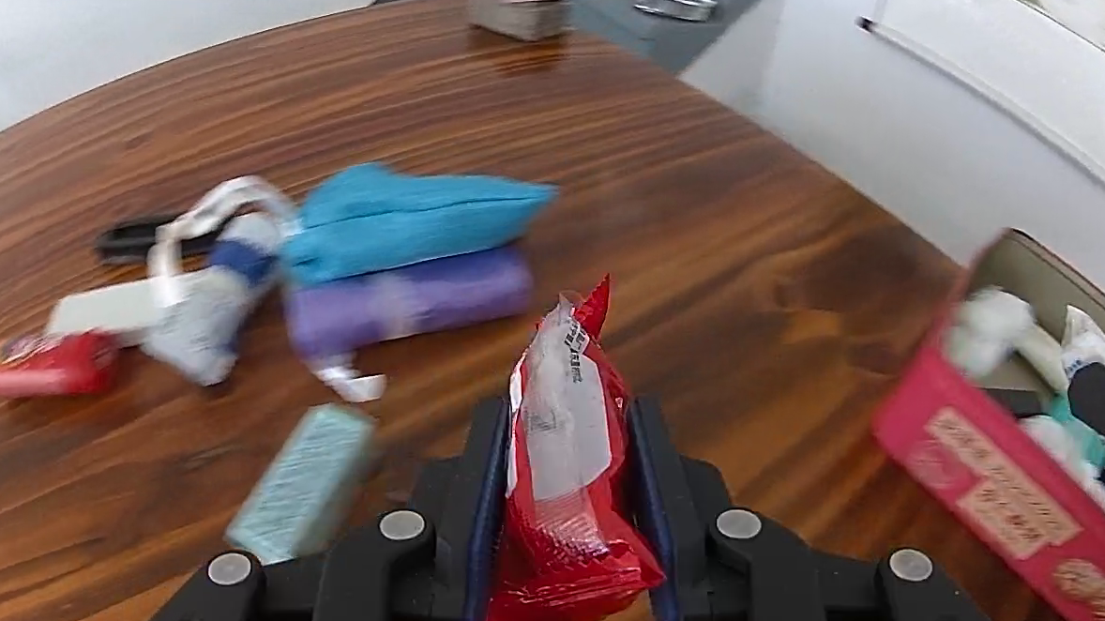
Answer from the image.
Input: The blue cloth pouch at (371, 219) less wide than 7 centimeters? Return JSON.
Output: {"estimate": true}
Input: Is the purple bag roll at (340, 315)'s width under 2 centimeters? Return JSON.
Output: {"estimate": false}
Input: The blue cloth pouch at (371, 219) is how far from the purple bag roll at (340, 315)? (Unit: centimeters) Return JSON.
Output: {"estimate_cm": 4.5}
